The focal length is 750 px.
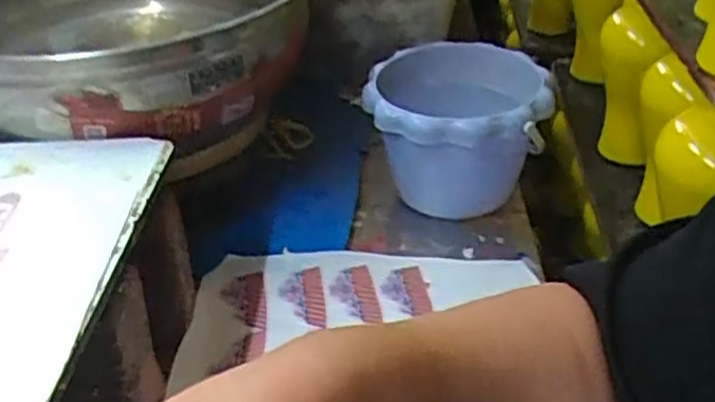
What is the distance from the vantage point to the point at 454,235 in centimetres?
65.1

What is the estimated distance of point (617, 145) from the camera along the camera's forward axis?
0.849 metres

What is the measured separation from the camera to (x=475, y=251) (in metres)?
0.628

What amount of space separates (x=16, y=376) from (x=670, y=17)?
0.620 m

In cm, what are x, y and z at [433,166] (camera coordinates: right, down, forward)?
(6.3, -2.9, 62.5)

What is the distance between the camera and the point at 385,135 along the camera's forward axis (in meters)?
0.608

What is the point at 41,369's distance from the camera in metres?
0.354

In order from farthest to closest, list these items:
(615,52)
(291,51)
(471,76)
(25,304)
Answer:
1. (615,52)
2. (291,51)
3. (471,76)
4. (25,304)

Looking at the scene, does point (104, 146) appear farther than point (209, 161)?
No

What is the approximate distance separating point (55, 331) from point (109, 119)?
184 mm

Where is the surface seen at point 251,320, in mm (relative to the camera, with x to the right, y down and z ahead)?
(-81, 91, 572)

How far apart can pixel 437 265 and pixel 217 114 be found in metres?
0.214

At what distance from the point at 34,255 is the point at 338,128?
1.519 feet

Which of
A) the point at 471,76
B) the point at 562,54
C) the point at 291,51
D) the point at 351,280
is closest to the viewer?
the point at 351,280

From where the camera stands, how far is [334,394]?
0.649ft

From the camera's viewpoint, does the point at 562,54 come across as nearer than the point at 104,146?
No

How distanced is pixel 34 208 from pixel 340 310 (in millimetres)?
235

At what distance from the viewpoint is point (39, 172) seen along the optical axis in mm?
496

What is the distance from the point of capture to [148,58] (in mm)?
498

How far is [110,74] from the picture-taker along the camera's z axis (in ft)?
1.636

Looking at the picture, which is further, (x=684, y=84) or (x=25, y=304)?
(x=684, y=84)

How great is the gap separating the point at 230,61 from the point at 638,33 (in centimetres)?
56.9

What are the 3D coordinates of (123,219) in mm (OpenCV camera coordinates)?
(-139, 11, 443)
